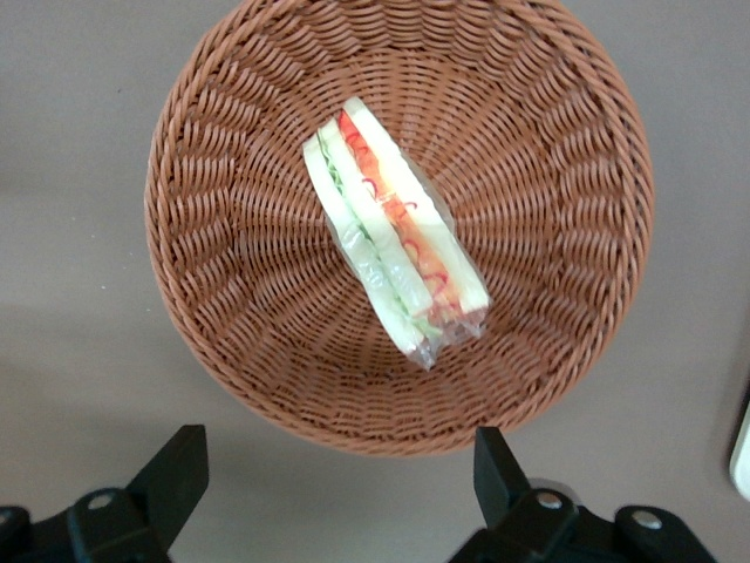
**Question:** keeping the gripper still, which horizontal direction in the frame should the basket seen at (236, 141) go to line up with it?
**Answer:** Right.

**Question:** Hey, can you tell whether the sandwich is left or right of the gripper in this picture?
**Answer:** Right.

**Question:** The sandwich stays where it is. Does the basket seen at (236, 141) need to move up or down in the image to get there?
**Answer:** Down.

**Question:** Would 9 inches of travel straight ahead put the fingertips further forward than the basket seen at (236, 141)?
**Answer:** Yes.

